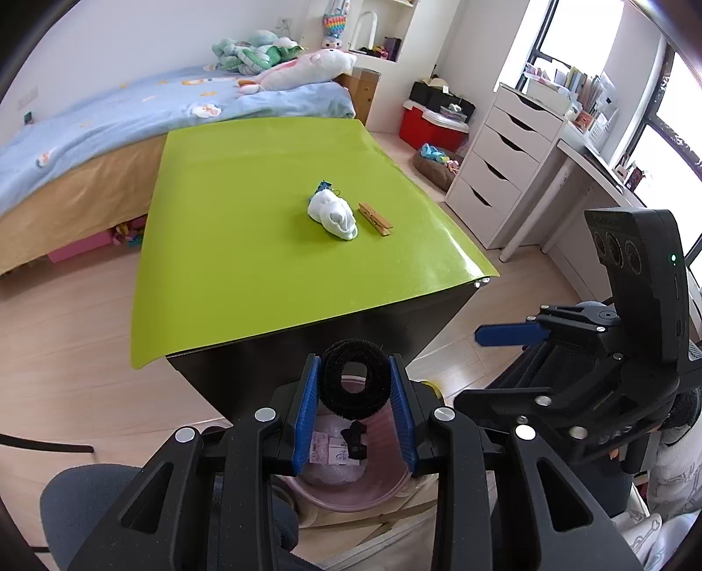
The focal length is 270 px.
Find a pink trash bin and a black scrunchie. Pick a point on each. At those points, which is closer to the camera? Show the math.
Pink trash bin: at (386, 475), depth ≈ 38.8 cm
Black scrunchie: at (349, 405), depth ≈ 10.9 cm
Compare the depths: 10.9 < 38.8
Closer: black scrunchie
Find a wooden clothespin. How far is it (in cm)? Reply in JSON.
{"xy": [381, 225], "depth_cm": 33.7}
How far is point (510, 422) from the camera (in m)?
0.101
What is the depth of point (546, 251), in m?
1.242
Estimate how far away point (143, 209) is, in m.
0.571
